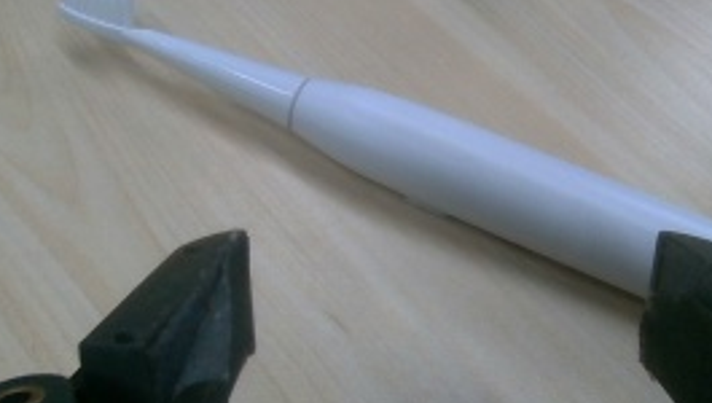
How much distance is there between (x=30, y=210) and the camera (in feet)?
0.524

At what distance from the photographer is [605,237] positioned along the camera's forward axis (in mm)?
141

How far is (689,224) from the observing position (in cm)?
13.9

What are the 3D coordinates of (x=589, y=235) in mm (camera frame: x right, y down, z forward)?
(58, 8, 142)

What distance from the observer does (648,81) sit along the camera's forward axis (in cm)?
19.7

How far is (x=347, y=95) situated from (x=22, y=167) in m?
0.092

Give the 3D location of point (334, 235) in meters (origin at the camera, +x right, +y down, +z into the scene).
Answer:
(-0.005, 0.009, 0.160)

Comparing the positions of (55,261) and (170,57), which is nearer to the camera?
(55,261)

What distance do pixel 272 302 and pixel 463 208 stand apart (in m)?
0.055

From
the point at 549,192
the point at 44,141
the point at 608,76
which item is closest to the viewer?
the point at 549,192

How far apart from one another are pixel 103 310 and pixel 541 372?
0.109 metres

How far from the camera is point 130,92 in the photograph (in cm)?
18.2

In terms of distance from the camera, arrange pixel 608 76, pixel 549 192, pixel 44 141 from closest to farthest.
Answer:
pixel 549 192 → pixel 44 141 → pixel 608 76

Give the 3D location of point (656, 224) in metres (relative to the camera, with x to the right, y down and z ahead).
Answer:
(0.074, 0.006, 0.139)

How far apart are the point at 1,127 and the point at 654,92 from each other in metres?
0.205

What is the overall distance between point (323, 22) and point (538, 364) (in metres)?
0.131

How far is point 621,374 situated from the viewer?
0.142 meters

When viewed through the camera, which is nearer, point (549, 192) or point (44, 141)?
point (549, 192)

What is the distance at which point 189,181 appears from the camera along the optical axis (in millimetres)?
167

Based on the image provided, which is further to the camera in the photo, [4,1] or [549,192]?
[4,1]

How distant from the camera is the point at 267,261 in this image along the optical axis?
155 millimetres

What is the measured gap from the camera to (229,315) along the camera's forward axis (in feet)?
0.288

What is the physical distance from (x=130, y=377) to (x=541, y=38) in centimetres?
18.3
